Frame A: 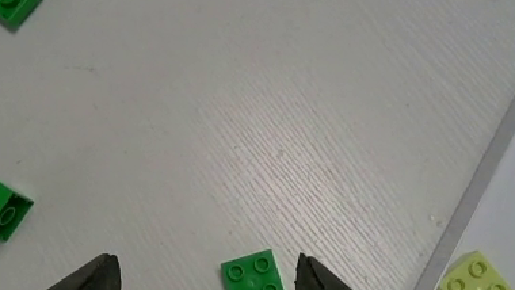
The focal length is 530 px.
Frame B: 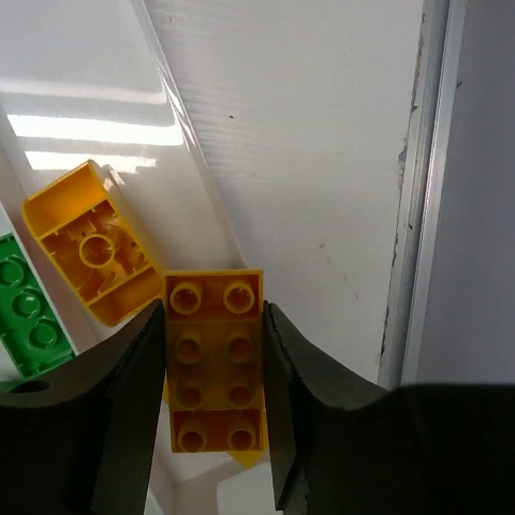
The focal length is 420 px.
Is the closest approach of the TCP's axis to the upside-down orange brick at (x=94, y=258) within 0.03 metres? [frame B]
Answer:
No
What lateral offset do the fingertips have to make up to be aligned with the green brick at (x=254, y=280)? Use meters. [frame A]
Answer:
Something like 0.020 metres to the right.
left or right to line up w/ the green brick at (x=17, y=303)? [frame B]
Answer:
My answer: left.
